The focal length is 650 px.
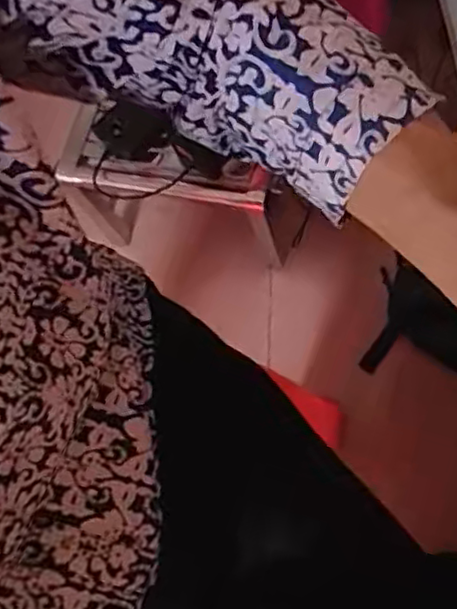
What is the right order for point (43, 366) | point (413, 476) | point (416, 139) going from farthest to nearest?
point (413, 476)
point (43, 366)
point (416, 139)

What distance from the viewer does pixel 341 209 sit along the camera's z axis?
0.279m

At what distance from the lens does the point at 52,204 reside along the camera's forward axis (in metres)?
0.279

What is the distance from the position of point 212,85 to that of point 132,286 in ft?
0.560

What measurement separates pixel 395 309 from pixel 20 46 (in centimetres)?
80.1

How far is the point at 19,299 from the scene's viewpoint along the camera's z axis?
292 millimetres

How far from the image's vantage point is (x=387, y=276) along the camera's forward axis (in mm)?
967

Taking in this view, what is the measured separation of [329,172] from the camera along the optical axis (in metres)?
0.261

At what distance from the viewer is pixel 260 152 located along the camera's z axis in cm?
29.4

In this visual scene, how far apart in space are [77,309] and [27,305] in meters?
0.027

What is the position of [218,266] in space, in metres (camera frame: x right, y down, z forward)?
(-0.007, -0.065, 1.113)

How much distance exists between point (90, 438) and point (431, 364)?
70.8 centimetres

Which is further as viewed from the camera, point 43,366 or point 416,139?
point 43,366

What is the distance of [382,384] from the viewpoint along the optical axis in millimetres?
992

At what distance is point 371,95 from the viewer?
0.244m

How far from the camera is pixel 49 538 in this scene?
0.335m

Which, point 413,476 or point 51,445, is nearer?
point 51,445

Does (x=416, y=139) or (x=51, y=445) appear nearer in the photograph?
(x=416, y=139)

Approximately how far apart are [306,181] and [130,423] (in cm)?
15.7

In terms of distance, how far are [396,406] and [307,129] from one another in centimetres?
79.2

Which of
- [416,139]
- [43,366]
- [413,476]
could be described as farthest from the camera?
[413,476]

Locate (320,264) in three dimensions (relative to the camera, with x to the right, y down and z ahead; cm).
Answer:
(15.4, -6.5, 103.3)

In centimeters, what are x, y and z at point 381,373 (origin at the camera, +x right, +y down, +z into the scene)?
(24.5, 10.8, 99.4)
